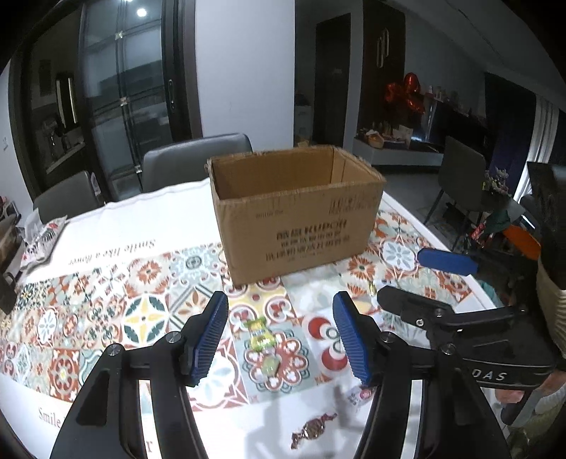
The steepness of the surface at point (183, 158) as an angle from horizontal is 60 deg.
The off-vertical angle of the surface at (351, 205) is 2 deg.
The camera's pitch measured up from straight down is 51 deg.
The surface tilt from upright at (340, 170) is 1 deg.
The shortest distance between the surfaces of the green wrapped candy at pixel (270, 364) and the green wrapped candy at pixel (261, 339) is 1.0 centimetres.
